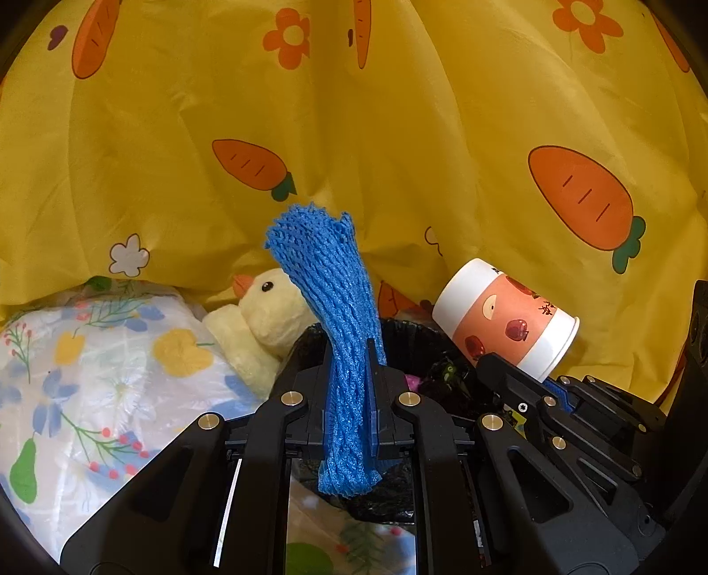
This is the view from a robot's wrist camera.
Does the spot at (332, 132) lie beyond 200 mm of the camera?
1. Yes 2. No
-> 1
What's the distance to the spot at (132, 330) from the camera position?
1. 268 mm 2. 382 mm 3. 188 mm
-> 1
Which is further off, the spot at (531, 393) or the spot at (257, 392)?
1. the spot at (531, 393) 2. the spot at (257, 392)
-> 2
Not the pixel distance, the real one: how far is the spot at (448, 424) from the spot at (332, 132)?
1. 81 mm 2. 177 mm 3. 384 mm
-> 3
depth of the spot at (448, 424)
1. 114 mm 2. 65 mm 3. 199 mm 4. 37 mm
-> 2
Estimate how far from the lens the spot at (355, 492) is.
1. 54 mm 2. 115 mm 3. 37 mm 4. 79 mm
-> 4
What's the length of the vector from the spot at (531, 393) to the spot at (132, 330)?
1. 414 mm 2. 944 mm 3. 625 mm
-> 1
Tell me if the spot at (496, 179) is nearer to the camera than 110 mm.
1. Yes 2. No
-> 2
